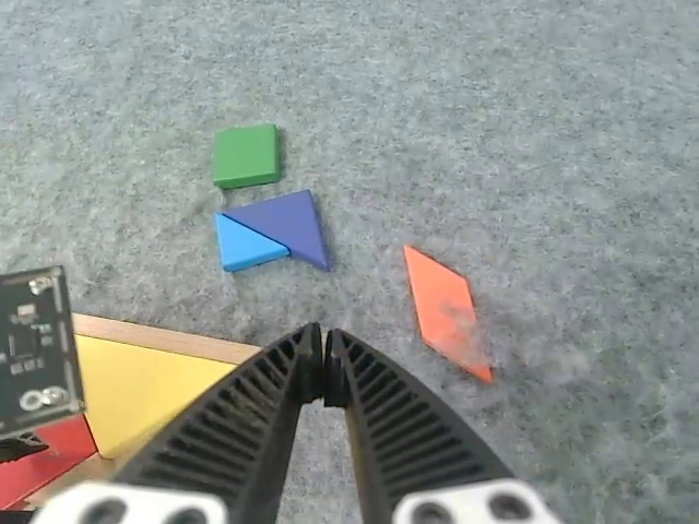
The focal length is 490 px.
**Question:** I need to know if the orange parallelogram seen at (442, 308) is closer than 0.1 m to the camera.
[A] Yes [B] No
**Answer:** [B] No

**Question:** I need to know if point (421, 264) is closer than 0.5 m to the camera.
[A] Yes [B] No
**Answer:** [A] Yes

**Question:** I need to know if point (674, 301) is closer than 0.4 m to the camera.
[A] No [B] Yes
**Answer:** [B] Yes

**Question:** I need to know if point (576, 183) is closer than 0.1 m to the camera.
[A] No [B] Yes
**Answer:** [A] No

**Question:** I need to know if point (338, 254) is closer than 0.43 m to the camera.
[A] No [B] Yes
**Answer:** [B] Yes

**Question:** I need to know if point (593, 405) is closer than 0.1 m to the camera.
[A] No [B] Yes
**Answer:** [A] No

